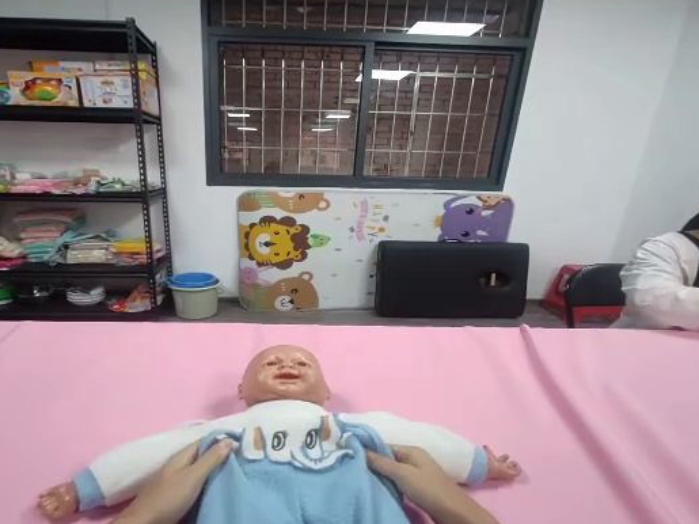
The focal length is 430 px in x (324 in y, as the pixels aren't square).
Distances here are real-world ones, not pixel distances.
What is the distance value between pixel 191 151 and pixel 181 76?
484 mm

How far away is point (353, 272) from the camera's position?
2483 millimetres

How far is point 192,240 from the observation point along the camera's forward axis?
2.38 m

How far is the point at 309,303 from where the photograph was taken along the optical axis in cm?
251.9

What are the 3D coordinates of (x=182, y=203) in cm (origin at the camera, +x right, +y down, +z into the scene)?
(-92.2, -43.2, 228.8)

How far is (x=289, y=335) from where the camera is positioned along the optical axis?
85.2 centimetres

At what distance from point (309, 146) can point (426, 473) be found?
8.897 ft

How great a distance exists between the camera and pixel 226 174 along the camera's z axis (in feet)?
7.37

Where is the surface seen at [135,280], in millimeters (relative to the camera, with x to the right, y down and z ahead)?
(-1160, 131, 2226)

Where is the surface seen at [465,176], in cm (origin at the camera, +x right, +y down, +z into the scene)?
(70.9, -70.3, 278.1)

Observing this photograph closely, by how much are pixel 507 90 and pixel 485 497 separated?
2.67m

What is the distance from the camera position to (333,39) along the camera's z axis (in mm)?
2296

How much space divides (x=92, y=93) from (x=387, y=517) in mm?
2181

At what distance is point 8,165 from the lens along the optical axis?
83.40 inches

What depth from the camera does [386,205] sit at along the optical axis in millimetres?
2479

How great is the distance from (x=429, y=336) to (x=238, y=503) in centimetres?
60.5

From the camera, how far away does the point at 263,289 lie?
7.872 ft
